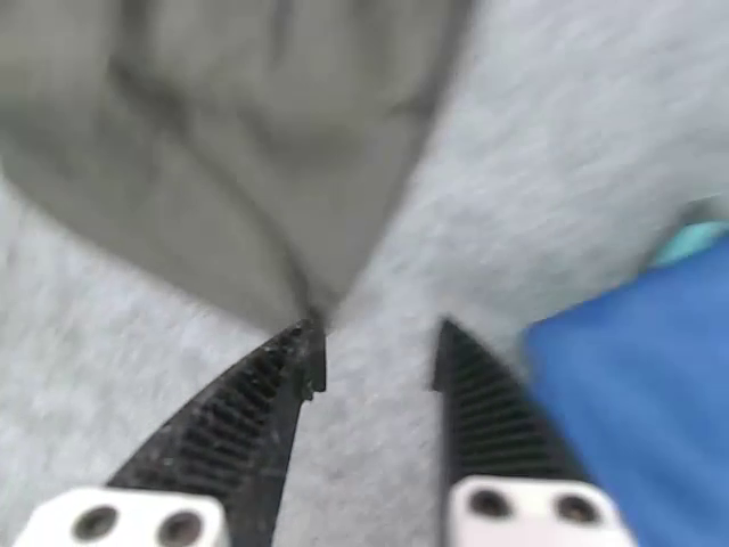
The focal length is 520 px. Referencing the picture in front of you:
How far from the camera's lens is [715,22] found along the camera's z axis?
0.175 m

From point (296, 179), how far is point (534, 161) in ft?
0.276

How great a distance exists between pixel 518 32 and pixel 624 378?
4.47 inches

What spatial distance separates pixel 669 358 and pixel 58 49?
0.673ft

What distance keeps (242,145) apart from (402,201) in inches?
2.28

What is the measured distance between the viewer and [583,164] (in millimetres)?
186

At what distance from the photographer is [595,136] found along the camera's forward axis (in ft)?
0.600

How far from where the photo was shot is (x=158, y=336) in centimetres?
18.9

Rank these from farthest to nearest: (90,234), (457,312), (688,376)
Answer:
(457,312)
(90,234)
(688,376)

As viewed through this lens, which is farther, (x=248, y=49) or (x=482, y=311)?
(x=482, y=311)

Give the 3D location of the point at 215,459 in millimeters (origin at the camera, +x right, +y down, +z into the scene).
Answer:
(-24, 32, 86)

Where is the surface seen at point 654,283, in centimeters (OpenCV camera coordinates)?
(9.2, 0.5, 16.1)

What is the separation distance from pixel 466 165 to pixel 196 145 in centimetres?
9.2

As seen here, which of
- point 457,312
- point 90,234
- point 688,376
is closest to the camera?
point 688,376

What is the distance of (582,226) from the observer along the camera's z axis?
193mm

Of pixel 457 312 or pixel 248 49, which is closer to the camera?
pixel 248 49

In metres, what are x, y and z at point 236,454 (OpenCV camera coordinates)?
(-0.021, 0.031, 0.088)

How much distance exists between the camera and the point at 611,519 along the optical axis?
0.243 feet

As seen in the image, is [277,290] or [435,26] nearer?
[435,26]

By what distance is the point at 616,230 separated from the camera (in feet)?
0.640

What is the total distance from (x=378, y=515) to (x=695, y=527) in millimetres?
121

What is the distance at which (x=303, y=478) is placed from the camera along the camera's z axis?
21.7cm

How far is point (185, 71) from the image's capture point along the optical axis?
0.535 ft
